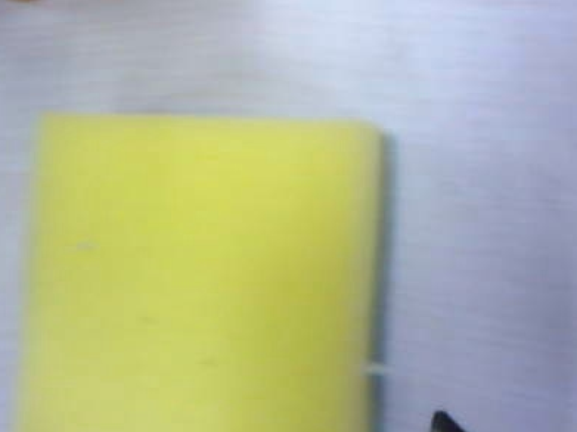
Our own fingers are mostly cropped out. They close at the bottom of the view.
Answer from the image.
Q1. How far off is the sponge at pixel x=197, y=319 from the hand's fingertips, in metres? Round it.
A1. 0.03

